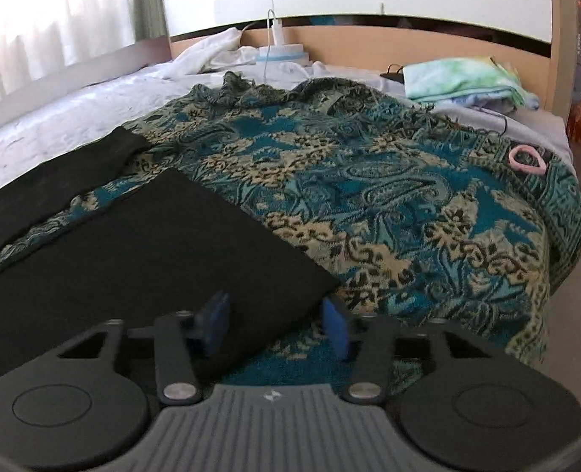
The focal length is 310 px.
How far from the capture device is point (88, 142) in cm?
43.9

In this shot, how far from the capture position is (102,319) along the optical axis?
0.15 m

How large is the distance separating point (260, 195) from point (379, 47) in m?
0.60

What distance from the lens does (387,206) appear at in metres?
0.21

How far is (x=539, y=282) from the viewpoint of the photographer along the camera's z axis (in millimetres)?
145

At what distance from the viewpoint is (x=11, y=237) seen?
23.6cm

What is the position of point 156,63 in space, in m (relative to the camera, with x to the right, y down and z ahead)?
(-0.684, -0.889, 1.353)

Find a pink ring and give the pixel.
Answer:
(526, 159)

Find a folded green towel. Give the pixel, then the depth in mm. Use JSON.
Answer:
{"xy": [460, 77], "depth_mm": 367}

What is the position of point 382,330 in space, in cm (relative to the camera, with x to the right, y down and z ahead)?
(2.6, 2.7, 8.5)

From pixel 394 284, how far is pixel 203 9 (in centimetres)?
124.5

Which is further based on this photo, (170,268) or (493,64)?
(493,64)

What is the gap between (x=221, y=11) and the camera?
35.30 inches

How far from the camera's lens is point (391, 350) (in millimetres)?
74

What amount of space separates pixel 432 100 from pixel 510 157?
0.17 metres

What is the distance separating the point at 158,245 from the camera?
0.659 ft

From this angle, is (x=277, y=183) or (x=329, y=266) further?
(x=277, y=183)

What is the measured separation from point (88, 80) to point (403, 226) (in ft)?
5.26

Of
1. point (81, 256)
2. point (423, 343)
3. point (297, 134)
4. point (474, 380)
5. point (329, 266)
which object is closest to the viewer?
point (474, 380)
